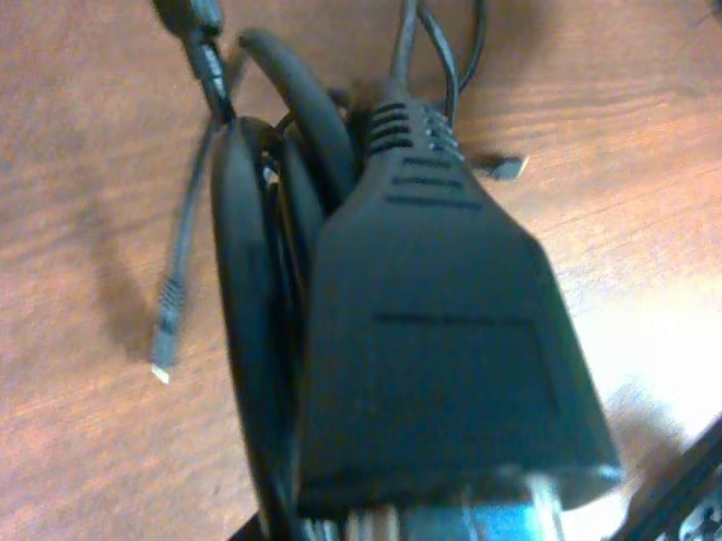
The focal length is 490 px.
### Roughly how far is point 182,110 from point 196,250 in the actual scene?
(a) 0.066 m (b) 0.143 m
a

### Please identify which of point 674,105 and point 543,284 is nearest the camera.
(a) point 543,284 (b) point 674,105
a

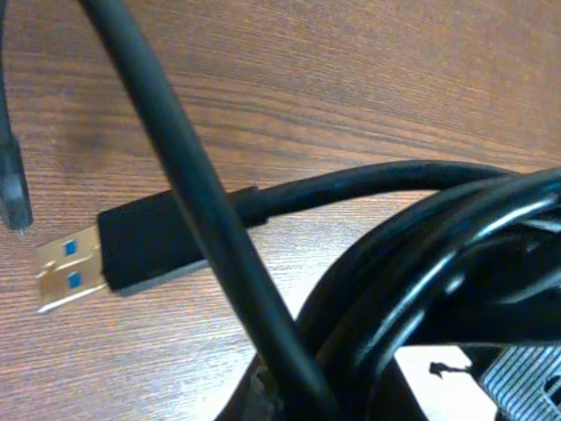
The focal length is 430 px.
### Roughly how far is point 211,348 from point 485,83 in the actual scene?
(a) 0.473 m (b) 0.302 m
b

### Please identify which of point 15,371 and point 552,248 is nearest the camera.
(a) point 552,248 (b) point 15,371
a

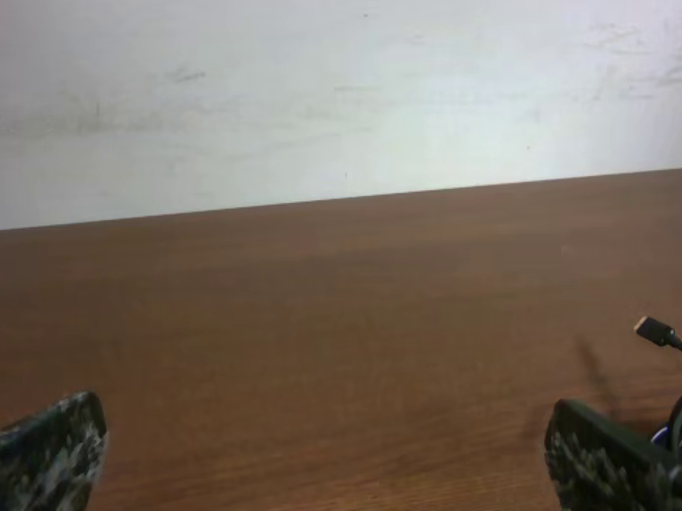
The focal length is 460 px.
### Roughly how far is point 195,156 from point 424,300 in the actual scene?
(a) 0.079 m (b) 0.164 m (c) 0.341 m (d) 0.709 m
c

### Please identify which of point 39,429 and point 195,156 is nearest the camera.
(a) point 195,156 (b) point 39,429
b

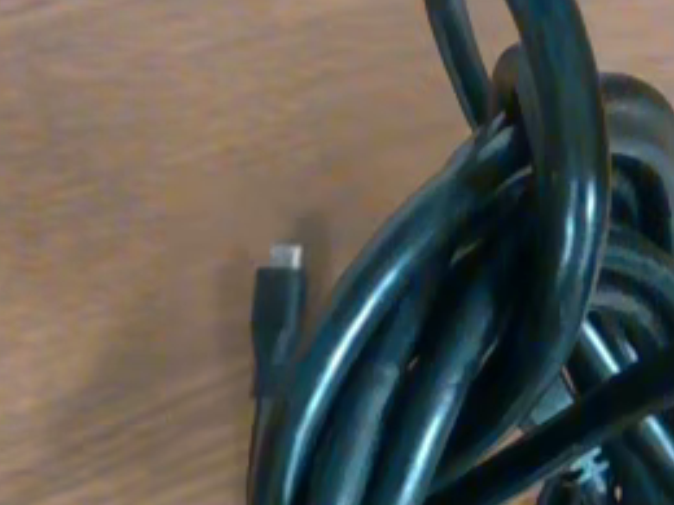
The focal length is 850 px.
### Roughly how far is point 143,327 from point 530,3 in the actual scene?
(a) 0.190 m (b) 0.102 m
a

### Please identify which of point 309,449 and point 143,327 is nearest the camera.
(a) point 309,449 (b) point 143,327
a

